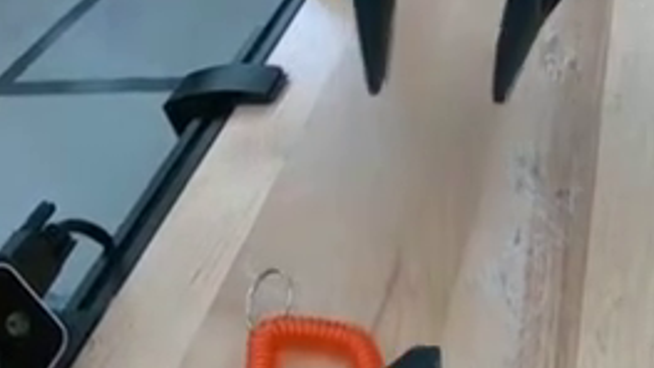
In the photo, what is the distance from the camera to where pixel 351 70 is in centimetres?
43.1

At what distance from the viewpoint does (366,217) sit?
0.334 metres

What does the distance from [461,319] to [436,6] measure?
240 millimetres

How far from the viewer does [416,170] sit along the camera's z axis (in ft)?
1.147

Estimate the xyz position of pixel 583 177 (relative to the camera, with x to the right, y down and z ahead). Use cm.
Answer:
(10.5, -0.3, 31.8)

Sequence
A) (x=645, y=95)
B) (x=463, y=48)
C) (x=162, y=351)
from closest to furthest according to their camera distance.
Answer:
(x=162, y=351)
(x=645, y=95)
(x=463, y=48)

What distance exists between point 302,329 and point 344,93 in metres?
0.161

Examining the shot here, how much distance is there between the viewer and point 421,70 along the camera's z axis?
0.414 meters

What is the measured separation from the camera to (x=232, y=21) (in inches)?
93.83

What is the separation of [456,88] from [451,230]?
10.4 centimetres

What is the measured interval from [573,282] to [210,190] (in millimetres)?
174

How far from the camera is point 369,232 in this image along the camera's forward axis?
1.066 feet

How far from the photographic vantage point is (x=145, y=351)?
30.7 cm

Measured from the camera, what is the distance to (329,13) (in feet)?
1.605

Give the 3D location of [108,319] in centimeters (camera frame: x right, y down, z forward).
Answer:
(-8.2, 5.3, 32.5)

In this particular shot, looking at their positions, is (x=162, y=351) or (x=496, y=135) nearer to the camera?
(x=162, y=351)

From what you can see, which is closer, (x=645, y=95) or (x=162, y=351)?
(x=162, y=351)

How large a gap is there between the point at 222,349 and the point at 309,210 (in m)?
0.076

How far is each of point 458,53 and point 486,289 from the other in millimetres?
171

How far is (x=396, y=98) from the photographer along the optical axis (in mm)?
399

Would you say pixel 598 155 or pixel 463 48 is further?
pixel 463 48

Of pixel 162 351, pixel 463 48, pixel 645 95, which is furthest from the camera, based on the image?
pixel 463 48

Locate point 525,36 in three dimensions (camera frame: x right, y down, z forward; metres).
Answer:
(0.071, -0.052, 0.282)
